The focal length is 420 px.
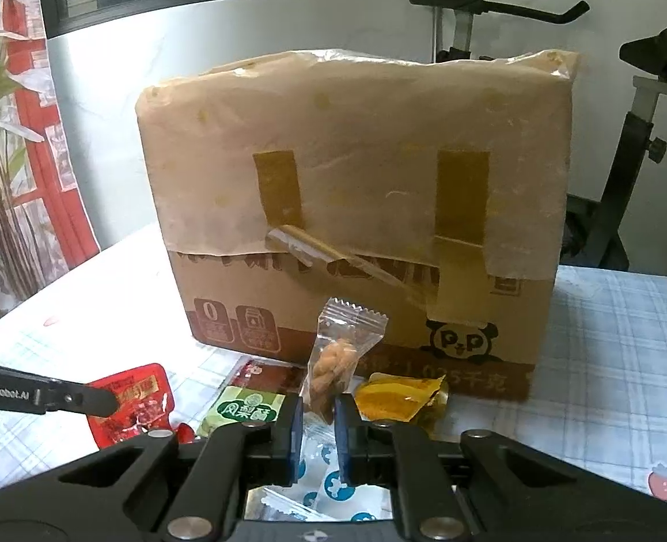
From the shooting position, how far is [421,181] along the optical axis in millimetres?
221

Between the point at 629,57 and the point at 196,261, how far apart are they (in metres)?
0.895

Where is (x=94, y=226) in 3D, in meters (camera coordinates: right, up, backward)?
(-0.703, 0.143, -1.124)

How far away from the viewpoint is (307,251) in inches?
10.71

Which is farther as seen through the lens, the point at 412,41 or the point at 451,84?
the point at 412,41

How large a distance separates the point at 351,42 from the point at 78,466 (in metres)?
1.505

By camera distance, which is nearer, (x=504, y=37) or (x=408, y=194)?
(x=408, y=194)

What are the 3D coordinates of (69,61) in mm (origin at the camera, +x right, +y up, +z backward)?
(-721, 599, -925)

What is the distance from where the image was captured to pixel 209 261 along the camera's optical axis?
0.311 metres

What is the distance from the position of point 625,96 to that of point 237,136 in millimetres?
1127

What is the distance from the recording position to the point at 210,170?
0.271 m

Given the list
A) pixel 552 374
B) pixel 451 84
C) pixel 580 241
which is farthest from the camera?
pixel 580 241

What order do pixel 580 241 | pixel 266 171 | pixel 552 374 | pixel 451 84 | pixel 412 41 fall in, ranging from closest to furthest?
pixel 451 84, pixel 266 171, pixel 552 374, pixel 580 241, pixel 412 41

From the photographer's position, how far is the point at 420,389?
24.4 cm

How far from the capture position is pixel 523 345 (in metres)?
0.244

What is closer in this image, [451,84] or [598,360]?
[451,84]

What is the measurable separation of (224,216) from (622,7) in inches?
46.16

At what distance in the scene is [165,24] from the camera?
40.64 inches

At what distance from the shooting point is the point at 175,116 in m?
0.261

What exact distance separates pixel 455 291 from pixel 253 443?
7.14 inches

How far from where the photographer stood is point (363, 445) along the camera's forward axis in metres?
0.089

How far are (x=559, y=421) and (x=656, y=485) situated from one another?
8.5 cm

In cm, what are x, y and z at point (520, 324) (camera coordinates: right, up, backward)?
(11.2, -3.1, -23.8)
